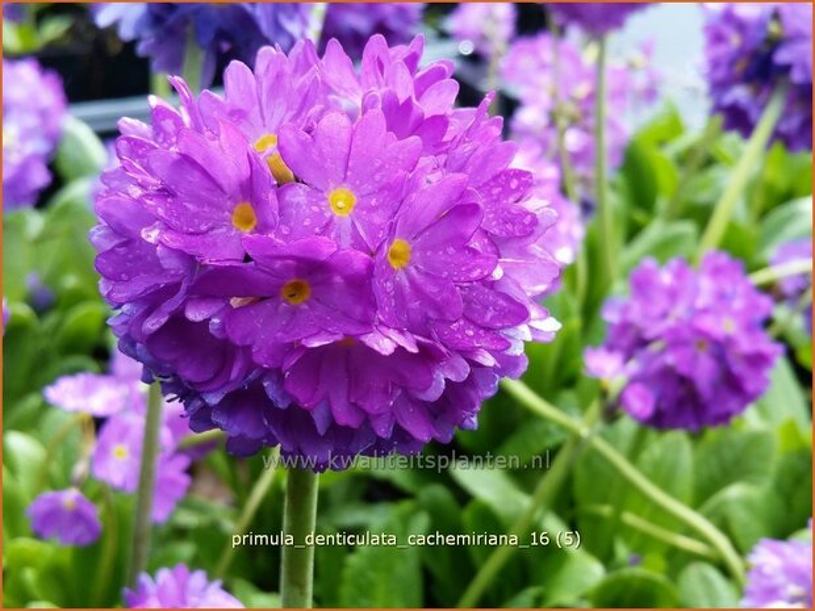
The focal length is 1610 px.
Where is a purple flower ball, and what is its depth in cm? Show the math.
Pixel: (325, 252)
Edges: (100, 217), (554, 288)
Apparent size = √((554 - 100)² + (288 - 217)²) = 460 px
True size ≈ 6.3 cm
Distance from the camera = focal length × true size / apparent size = 1610 × 6.3 / 460 = 22.1 cm
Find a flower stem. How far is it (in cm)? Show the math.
Pixel: (602, 162)
Edges: (600, 38), (610, 283)
Apparent size = √((610 - 600)² + (283 - 38)²) = 245 px
True size ≈ 6.9 cm
Distance from the camera = focal length × true size / apparent size = 1610 × 6.9 / 245 = 45.3 cm
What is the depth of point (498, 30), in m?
0.53
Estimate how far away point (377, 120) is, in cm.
22.0
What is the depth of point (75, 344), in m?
0.45
